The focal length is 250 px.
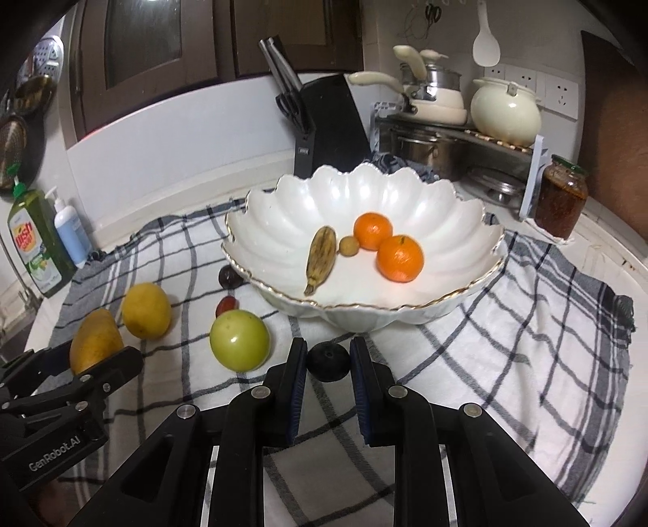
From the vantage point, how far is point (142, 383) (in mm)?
168

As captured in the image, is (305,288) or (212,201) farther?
(212,201)

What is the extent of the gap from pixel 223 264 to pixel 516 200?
572 mm

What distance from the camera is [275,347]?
20.1 cm

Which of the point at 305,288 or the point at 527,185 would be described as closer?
the point at 305,288

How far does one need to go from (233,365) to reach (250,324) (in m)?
0.034

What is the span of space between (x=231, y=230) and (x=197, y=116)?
1.181 ft

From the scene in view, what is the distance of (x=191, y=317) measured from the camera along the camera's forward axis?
0.231m

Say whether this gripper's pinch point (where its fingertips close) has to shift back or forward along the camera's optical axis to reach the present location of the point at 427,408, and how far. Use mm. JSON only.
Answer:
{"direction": "back", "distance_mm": 63}

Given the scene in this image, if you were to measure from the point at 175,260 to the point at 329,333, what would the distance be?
0.842ft

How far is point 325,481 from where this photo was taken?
118 mm

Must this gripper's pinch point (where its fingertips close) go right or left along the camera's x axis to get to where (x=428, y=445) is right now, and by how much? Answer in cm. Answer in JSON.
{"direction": "right", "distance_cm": 2.5}

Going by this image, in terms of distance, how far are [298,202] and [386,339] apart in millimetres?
222

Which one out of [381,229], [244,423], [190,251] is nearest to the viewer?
[244,423]

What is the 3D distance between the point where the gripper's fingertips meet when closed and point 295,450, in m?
0.080

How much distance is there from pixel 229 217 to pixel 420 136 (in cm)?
43.8

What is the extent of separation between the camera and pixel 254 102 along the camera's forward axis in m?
0.419

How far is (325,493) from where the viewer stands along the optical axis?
0.111 metres

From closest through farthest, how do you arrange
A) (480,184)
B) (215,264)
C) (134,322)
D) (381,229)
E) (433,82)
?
1. (134,322)
2. (381,229)
3. (215,264)
4. (433,82)
5. (480,184)

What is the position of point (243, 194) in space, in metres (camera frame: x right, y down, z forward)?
(-0.175, -0.176, 0.481)

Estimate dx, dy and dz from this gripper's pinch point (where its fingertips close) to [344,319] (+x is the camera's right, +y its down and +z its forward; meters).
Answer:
(0.009, -0.011, 0.026)

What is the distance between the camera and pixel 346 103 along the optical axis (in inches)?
15.94

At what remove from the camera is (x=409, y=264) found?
0.728ft

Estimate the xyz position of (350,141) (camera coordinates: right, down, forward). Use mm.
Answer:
(48, -283, 461)

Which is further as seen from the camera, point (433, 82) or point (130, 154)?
point (433, 82)

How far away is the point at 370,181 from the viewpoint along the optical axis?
34.4cm

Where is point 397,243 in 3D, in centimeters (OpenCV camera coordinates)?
(6.6, -3.3, 22.7)
